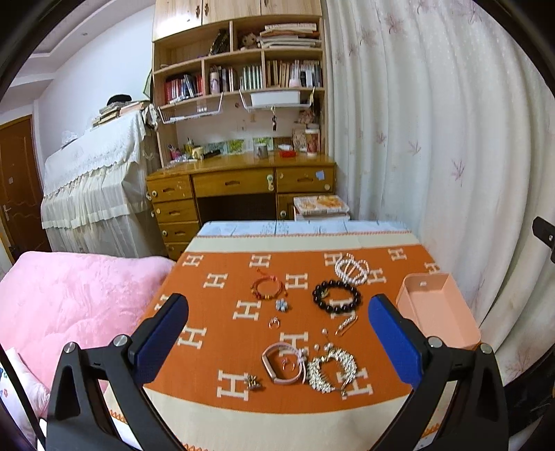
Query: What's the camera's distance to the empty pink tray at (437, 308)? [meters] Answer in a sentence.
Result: It's 0.315 metres away.
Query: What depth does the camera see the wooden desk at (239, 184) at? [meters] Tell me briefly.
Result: 1.187 metres or so.
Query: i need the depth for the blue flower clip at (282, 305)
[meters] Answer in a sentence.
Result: The depth is 0.365 metres.
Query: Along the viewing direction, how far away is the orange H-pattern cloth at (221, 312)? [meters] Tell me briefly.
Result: About 0.369 metres from the camera.
